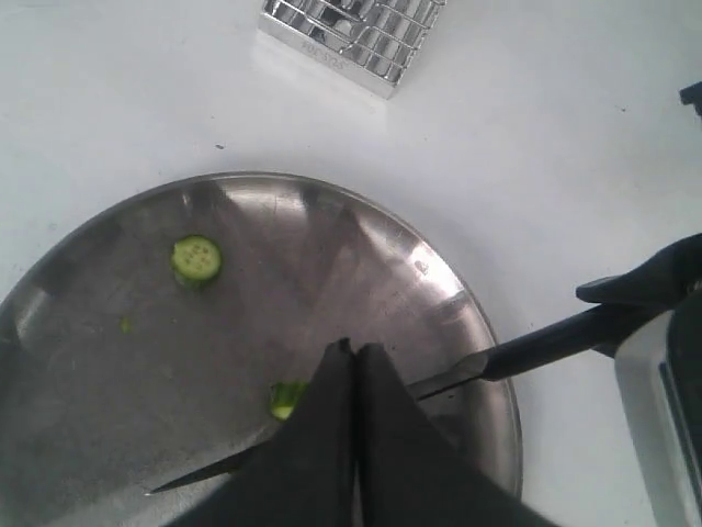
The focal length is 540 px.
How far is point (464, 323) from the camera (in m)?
0.316
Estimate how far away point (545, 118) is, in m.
0.417
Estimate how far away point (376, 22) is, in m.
0.399
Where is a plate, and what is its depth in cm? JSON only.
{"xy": [306, 251], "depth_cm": 31.1}
